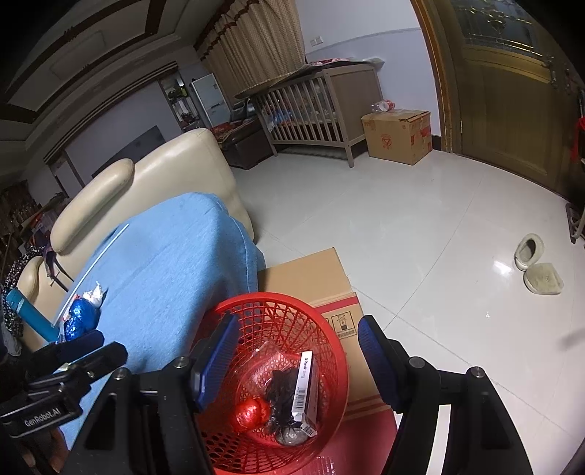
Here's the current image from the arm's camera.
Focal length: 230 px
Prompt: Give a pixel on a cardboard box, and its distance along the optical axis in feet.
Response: (311,274), 1.5 feet

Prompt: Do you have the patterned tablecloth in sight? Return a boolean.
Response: false

